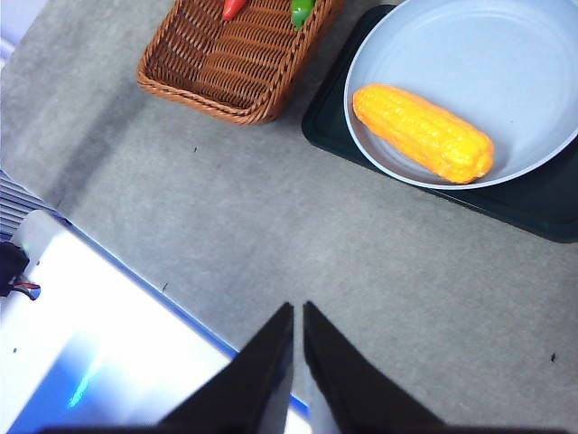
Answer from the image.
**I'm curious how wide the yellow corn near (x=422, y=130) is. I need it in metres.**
approx. 0.044 m

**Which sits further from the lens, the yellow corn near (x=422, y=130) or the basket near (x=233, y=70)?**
the basket

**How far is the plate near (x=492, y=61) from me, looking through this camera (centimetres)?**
approx. 35.3 cm

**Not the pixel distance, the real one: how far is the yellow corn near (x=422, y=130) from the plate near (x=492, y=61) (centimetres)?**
approx. 10.6 cm

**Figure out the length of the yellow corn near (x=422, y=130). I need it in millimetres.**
approx. 129 mm

